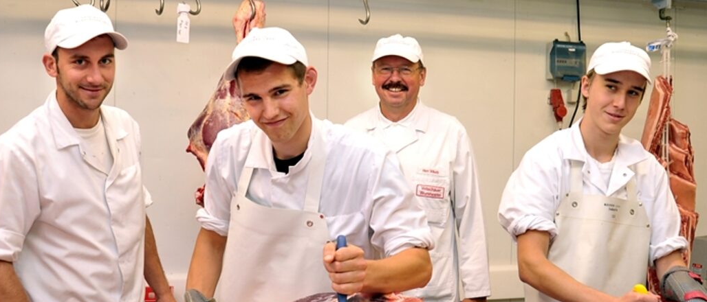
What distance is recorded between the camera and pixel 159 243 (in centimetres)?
422

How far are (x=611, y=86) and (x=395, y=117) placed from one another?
4.18 ft

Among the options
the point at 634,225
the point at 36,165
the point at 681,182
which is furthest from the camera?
the point at 681,182

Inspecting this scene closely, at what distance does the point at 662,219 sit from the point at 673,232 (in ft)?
0.20

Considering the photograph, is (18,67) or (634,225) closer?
(634,225)

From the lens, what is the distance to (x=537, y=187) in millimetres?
2739

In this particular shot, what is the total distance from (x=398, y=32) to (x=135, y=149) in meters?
2.20

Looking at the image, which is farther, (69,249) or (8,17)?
(8,17)

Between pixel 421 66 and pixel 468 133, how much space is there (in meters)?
1.09

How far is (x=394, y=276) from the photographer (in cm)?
206

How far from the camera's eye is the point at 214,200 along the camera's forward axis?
248 cm

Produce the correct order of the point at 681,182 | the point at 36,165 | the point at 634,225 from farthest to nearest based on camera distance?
1. the point at 681,182
2. the point at 634,225
3. the point at 36,165

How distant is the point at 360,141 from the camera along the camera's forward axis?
2.32 meters

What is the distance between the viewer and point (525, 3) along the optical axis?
4.77 meters

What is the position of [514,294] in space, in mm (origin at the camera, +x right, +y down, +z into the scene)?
(1021, 908, 4761)

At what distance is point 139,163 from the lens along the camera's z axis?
2.73 m

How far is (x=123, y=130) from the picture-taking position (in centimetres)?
267

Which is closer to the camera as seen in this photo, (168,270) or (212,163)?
(212,163)

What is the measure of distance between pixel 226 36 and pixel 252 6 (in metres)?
0.38

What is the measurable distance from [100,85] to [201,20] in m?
1.89

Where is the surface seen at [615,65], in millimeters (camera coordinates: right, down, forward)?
(931, -304, 2701)

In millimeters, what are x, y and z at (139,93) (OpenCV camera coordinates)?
(-1195, -321, 4194)

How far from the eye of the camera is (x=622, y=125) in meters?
2.77
